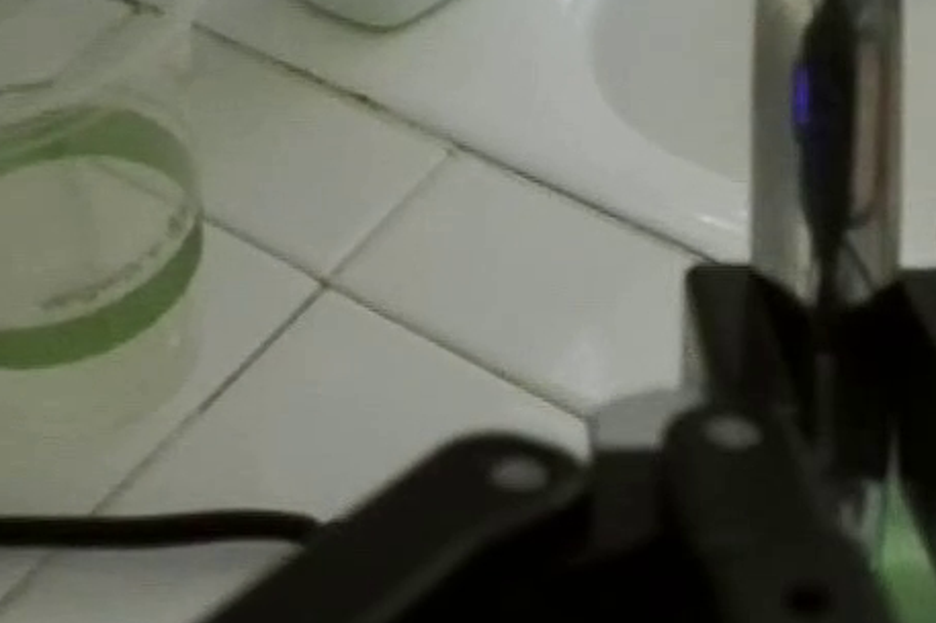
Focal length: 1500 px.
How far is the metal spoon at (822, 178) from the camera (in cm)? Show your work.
Actual size ≈ 1.6 cm
Edge pixels: (752, 177), (898, 180)
Size in pixels = √((898 − 752)² + (180 − 177)²) = 146 px
Distance = focal length × actual size / size in pixels = 1500 × 1.6 / 146 = 16.4 cm
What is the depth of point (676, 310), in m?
0.357
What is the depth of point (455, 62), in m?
0.420
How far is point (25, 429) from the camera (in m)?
0.332
